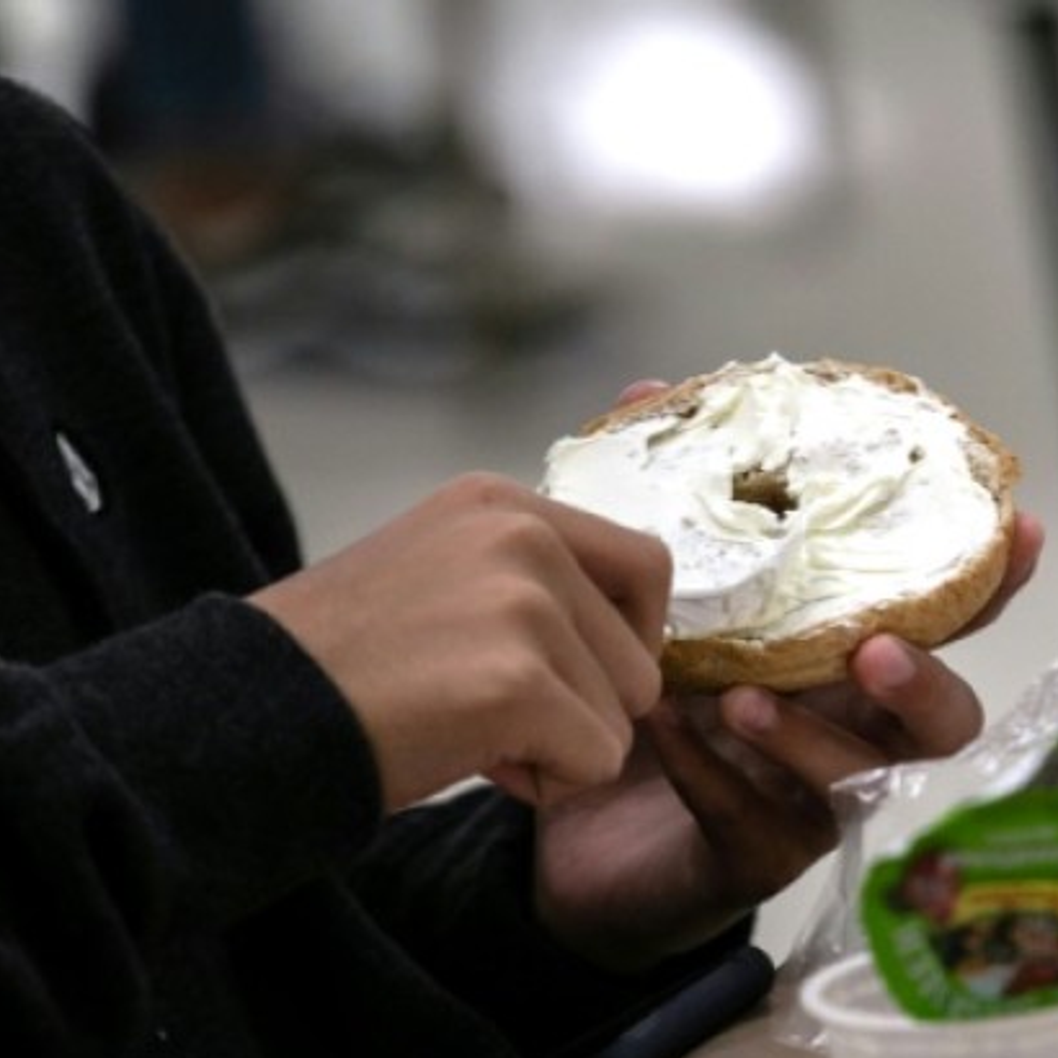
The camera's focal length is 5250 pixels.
(1) At what distance from the camera does the bagel half at (798, 512) appear (feet)? Tell me briefly.
Solution: It's about 4 feet away.
(2) Would the bagel half at (798, 512) go between two walls 0.5 feet apart? (yes/no)
Solution: yes
